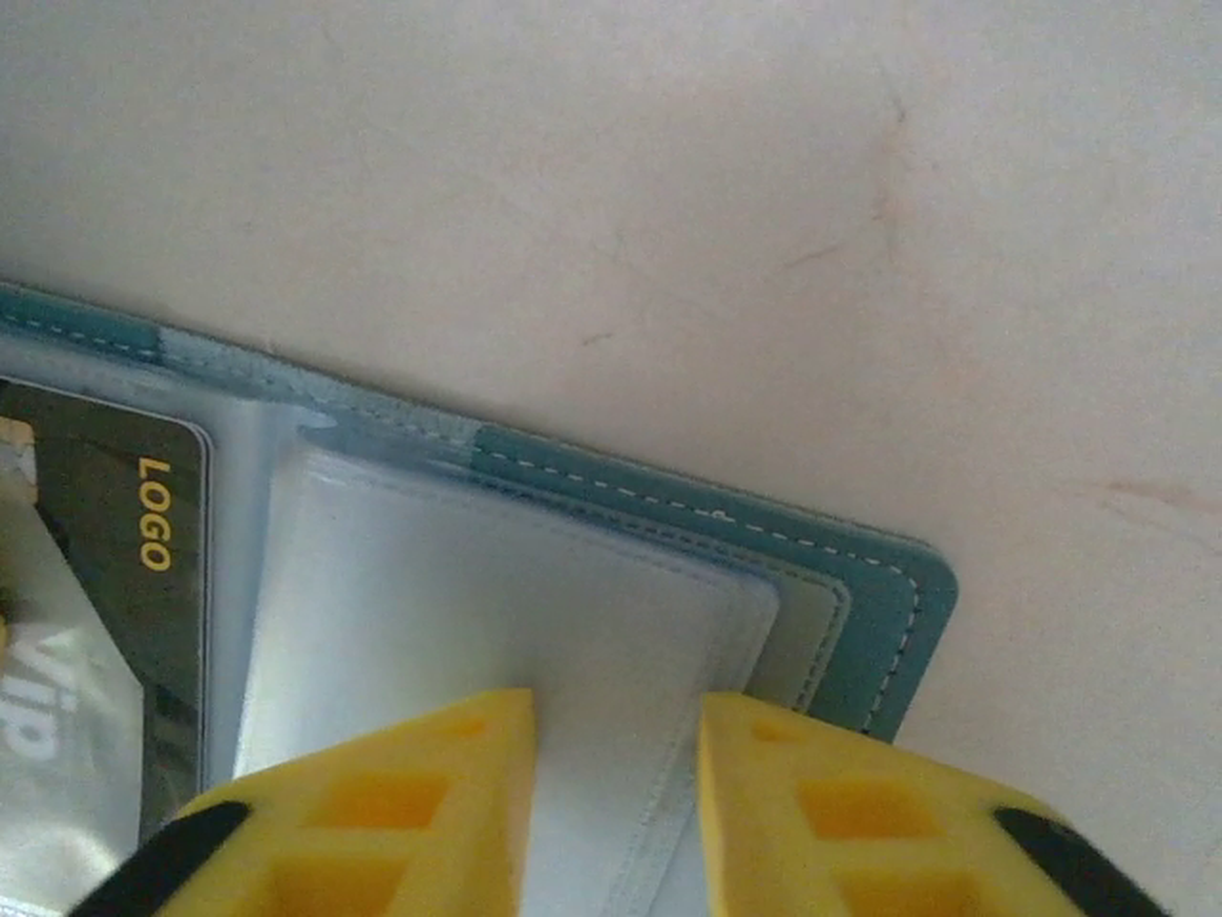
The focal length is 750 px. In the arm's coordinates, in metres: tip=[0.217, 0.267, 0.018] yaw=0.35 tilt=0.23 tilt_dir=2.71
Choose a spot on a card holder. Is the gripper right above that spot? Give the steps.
Card holder: at (631, 501)
Going straight down, the gripper lands at: (621, 715)
Gap right in the picture ≈ 0.001 m
Gap up in the picture ≈ 0.028 m
Picture right, in the arm's axes = (cos(yaw), sin(yaw)) = (cos(0.35), sin(0.35)) = (0.939, 0.343)
Picture up, in the arm's axes = (-sin(yaw), cos(yaw)) = (-0.343, 0.939)
Move = gap right * picture right + gap up * picture up = 0.001 * (0.939, 0.343) + 0.028 * (-0.343, 0.939) = (-0.009, 0.027) m
Goal = tip + move = (0.217, 0.267) + (-0.009, 0.027) = (0.208, 0.294) m
Distance to move = sqrt((-0.009)^2 + 0.027^2) = 0.028 m
Lined up (within 0.02 m)? 0.028 >= 0.02, so no
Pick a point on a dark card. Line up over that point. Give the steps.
Dark card: at (115, 535)
Going straight down, the gripper lands at: (621, 715)
Gap right in the picture ≈ -0.066 m
Gap up in the picture ≈ 0.022 m
Picture right, in the arm's axes = (cos(yaw), sin(yaw)) = (cos(0.35), sin(0.35)) = (0.939, 0.343)
Picture up, in the arm's axes = (-sin(yaw), cos(yaw)) = (-0.343, 0.939)
Move = gap right * picture right + gap up * picture up = -0.066 * (0.939, 0.343) + 0.022 * (-0.343, 0.939) = (-0.070, -0.002) m
Goal = tip + move = (0.217, 0.267) + (-0.070, -0.002) = (0.147, 0.265) m
Distance to move = sqrt((-0.070)^2 + (-0.002)^2) = 0.070 m
Lined up before the move (within 0.02 m)? 0.070 >= 0.02, so no
